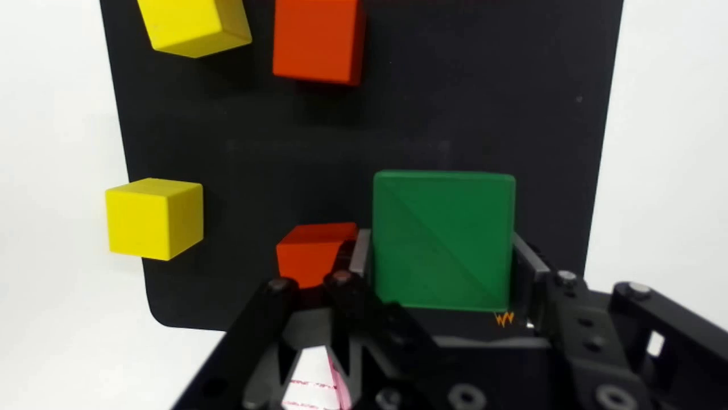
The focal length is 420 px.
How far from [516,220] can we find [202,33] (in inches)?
9.84

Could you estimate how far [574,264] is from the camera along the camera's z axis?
316 mm

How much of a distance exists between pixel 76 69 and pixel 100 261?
16.5 centimetres

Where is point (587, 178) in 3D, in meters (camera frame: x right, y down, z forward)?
(0.160, -0.020, 0.298)

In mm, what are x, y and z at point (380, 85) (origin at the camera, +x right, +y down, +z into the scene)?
(12, -87, 300)

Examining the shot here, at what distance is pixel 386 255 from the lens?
0.16 m

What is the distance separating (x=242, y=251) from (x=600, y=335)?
30.0 cm

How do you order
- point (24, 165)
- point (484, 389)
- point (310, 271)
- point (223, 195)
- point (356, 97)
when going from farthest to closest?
1. point (24, 165)
2. point (223, 195)
3. point (356, 97)
4. point (310, 271)
5. point (484, 389)

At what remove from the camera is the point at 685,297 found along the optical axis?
12.25 inches

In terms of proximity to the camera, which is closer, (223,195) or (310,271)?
(310,271)

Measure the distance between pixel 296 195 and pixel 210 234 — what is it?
8.4 centimetres

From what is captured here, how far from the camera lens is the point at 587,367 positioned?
0.269ft

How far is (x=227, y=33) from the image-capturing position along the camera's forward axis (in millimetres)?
267

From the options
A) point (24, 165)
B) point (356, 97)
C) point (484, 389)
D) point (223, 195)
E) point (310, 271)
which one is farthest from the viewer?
point (24, 165)

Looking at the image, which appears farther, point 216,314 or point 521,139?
point 216,314

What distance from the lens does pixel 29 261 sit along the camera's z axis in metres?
0.39

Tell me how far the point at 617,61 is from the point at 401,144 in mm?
153

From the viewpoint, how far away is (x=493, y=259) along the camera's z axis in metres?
0.15

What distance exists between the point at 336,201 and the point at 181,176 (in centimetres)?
13.0

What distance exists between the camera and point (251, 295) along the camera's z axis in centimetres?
35.8

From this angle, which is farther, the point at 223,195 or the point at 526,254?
the point at 223,195

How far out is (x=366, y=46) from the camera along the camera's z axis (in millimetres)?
295

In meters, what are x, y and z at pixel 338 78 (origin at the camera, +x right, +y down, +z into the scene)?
(-0.016, -0.078, 0.252)
